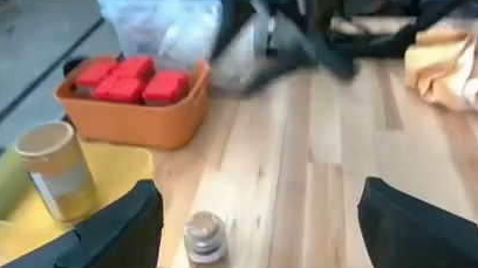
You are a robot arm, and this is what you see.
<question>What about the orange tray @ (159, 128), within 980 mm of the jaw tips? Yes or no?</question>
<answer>yes</answer>
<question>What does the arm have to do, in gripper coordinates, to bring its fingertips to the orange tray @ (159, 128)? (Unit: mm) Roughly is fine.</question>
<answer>left by 99 mm, down by 111 mm, forward by 384 mm</answer>
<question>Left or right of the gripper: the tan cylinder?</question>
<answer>left</answer>
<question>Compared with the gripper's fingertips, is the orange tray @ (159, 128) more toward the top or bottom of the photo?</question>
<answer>top</answer>
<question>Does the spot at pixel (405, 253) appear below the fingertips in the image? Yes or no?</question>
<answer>yes</answer>
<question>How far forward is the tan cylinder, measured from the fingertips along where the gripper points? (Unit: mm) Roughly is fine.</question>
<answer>269 mm</answer>
